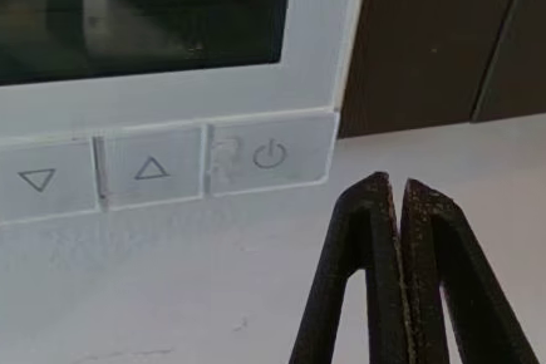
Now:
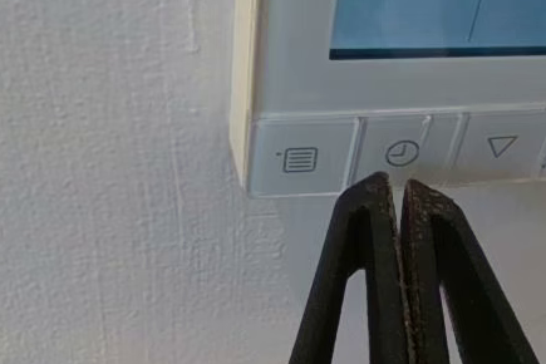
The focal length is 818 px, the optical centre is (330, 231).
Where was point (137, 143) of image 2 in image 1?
out of view
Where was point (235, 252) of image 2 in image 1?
out of view
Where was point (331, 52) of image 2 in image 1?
out of view
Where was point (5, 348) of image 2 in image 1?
out of view
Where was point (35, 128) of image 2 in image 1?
out of view
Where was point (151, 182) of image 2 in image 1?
out of view
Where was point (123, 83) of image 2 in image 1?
out of view
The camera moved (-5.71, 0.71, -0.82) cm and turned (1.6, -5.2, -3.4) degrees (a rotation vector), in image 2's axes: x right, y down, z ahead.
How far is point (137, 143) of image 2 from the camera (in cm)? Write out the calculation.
In image 1: out of view, so can't triangulate
Estimated depth ~ 13.2 cm
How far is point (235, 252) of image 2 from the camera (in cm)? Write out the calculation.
In image 1: out of view, so can't triangulate
Estimated depth ~ 15.5 cm
